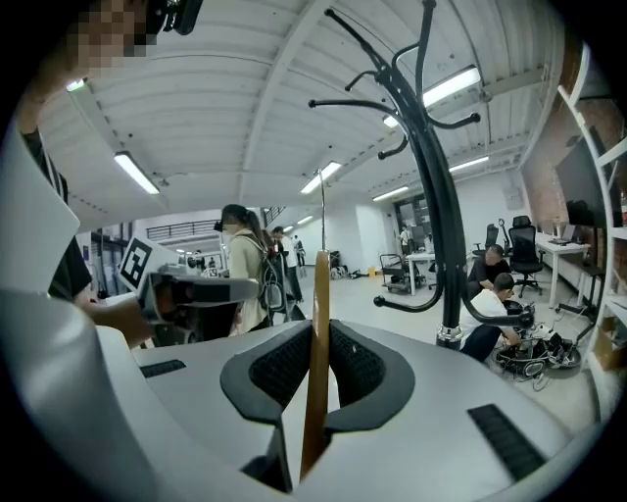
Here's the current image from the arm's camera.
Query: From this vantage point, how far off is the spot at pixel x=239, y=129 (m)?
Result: approx. 1.53 m
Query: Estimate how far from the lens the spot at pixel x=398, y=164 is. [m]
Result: approx. 3.08 m
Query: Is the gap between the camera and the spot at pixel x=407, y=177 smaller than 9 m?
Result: yes
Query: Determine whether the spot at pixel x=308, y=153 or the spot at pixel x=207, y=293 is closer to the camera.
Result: the spot at pixel x=207, y=293
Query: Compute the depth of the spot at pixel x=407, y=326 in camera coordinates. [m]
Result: approx. 1.61 m
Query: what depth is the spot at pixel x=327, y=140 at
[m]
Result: approx. 2.10 m
